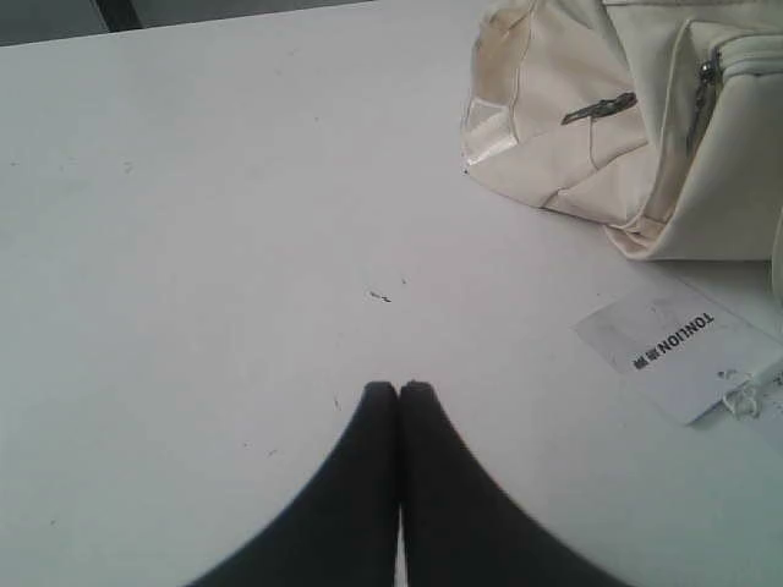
**left or right for the tag
Answer in a sentence.**
The answer is right.

**How far does the TCP still need to travel forward to reach the level of the tag? Tell me briefly.**
Approximately 5.6 in.

